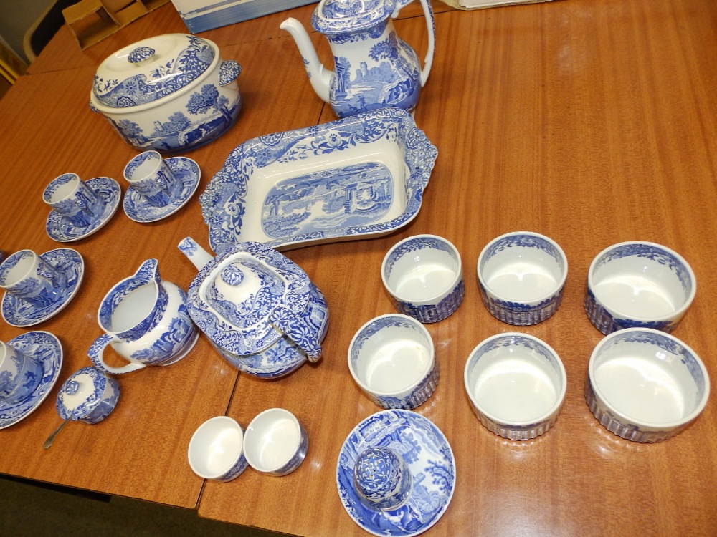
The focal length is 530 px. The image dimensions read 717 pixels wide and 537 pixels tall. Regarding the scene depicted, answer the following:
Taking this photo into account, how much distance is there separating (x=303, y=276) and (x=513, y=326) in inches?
13.6

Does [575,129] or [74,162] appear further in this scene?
[74,162]

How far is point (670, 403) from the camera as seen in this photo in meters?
0.71

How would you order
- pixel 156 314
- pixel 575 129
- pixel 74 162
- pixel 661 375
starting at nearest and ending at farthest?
pixel 661 375 → pixel 156 314 → pixel 575 129 → pixel 74 162

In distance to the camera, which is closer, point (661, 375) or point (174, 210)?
point (661, 375)

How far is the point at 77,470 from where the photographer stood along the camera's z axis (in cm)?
89

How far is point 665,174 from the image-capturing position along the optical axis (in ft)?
3.11

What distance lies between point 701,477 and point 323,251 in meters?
0.69

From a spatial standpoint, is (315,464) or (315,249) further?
(315,249)

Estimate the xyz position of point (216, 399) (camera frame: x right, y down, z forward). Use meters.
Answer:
(-0.24, 0.22, 0.90)

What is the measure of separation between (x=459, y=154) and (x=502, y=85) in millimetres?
225

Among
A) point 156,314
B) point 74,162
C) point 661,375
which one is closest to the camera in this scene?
point 661,375

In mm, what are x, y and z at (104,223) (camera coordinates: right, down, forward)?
(-588, -104, 1219)

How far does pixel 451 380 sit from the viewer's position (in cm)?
82

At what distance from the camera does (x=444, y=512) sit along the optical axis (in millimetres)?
695

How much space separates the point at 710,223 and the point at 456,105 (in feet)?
1.85

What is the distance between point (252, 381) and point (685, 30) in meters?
1.17

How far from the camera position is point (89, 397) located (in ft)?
2.96

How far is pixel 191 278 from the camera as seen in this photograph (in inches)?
42.1

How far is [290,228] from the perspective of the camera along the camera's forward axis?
1.07 meters

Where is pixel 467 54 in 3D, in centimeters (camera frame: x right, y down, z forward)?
(26, -52, 128)

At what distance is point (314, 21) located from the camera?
3.42 feet

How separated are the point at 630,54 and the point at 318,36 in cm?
80
